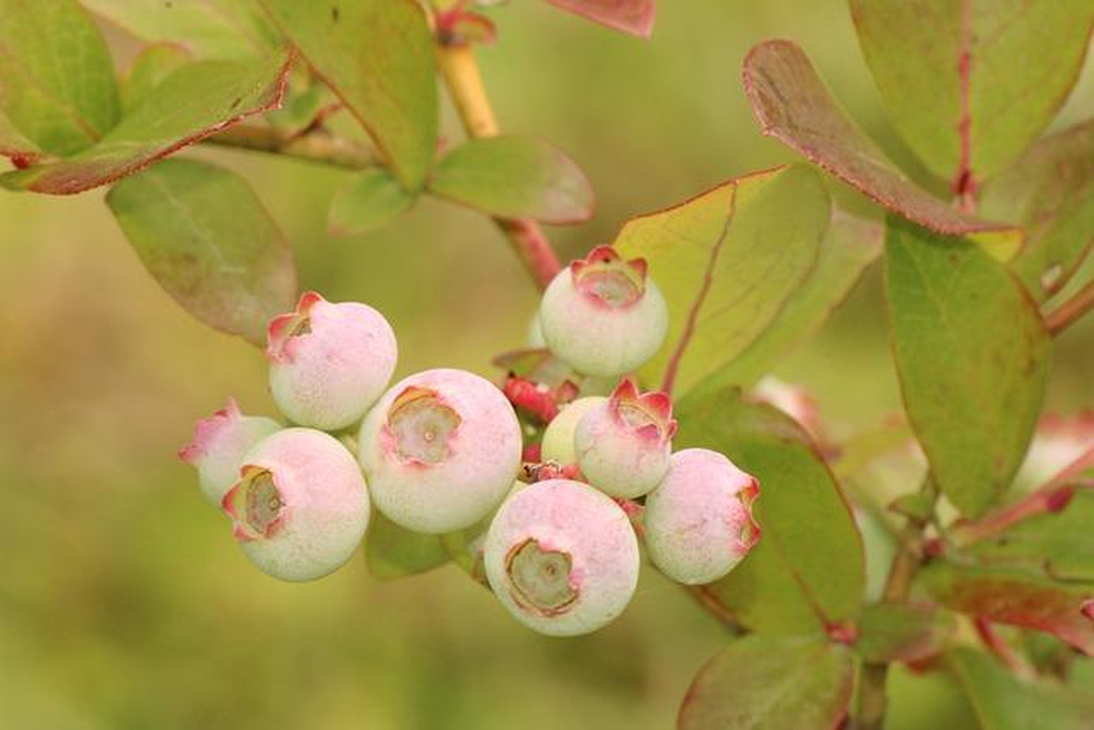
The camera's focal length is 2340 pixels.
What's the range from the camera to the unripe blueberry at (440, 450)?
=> The depth is 15.5 cm.
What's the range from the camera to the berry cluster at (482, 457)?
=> The depth is 15.4 cm.
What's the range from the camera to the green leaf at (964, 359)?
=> The depth is 18.8 cm.
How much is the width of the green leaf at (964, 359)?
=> The green leaf at (964, 359): about 1.2 cm.
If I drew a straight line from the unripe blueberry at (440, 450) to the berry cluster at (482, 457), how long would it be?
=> Estimated: 0.3 cm.
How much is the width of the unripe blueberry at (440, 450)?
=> Something like 1.1 cm.
